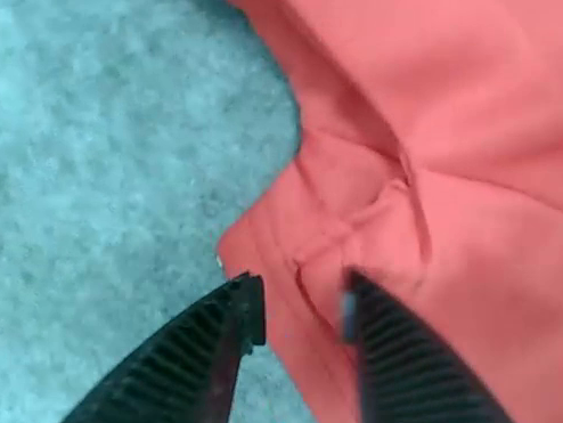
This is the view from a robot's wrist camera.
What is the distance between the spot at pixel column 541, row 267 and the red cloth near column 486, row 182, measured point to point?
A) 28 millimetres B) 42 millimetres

A

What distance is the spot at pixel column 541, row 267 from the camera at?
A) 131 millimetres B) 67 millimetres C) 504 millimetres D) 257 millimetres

A

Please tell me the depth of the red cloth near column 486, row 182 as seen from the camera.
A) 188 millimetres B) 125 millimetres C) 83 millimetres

B

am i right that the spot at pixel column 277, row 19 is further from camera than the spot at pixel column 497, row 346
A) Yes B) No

B

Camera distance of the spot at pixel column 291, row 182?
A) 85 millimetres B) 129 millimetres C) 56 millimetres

B

